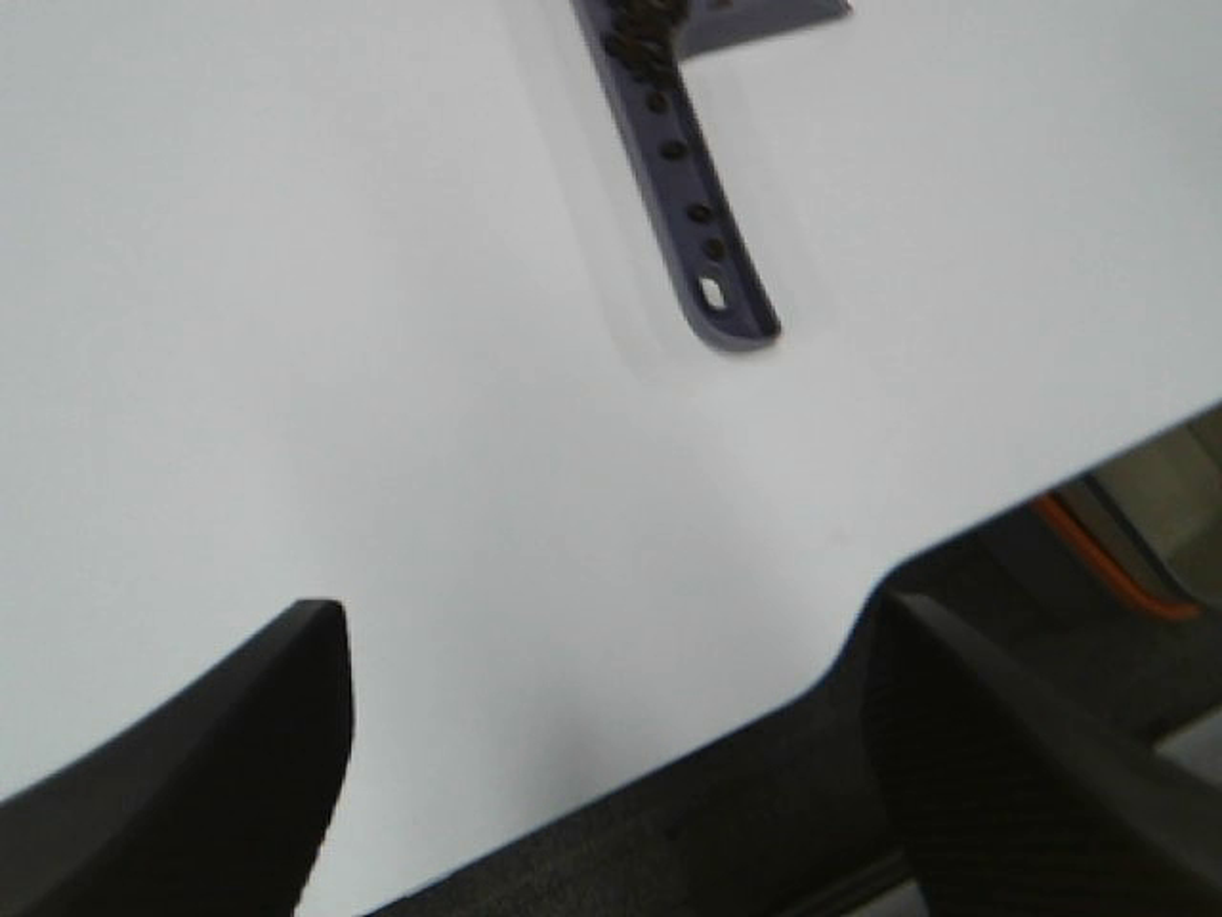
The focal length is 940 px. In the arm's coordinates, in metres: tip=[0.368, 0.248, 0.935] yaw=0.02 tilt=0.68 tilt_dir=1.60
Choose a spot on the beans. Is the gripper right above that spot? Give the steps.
Beans: pixel (638, 35)
Where the gripper would land: (599, 705)
Gap right in the image ~ 0.014 m
Gap up in the image ~ 0.273 m
Image right, in the arm's axes = (cos(yaw), sin(yaw)) = (cos(0.02), sin(0.02)) = (1.000, 0.020)
Image up, in the arm's axes = (-sin(yaw), cos(yaw)) = (-0.020, 1.000)
Move = gap right * image right + gap up * image up = 0.014 * (1.000, 0.020) + 0.273 * (-0.020, 1.000) = (0.009, 0.273) m
Target = tip + move = (0.368, 0.248) + (0.009, 0.273) = (0.377, 0.521) m
Length of the move = sqrt(0.009**2 + 0.273**2) = 0.273 m
Lined up (within 0.02 m)? 0.273 >= 0.02, so no
